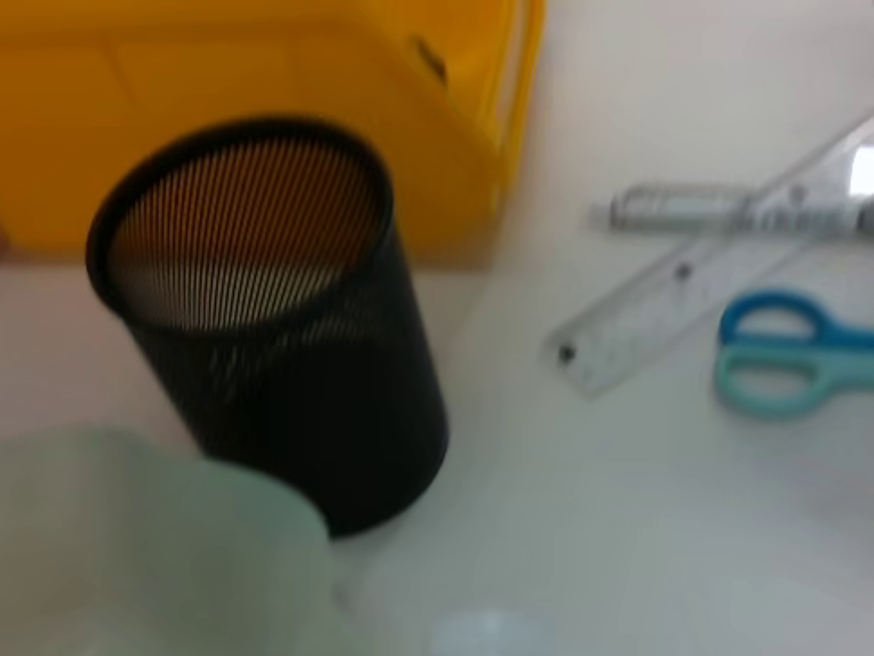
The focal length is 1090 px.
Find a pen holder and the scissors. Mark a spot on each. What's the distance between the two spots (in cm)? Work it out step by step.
Pen holder: pixel (278, 325), depth ≈ 26.4 cm
Scissors: pixel (853, 354), depth ≈ 34.5 cm
Gap in the image plane ≈ 16.9 cm
Depth gap = 34.5 - 26.4 = 8.1 cm
Total distance = sqrt(gap in the image plane^2 + depth gap^2) = sqrt(16.9^2 + 8.1^2) = 18.7 cm
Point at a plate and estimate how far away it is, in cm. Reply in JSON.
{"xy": [98, 631], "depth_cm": 33.1}
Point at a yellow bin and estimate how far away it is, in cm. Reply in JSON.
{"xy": [224, 92], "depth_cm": 35.8}
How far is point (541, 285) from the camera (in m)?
0.396
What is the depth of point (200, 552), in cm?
30.4
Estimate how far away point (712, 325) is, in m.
0.370
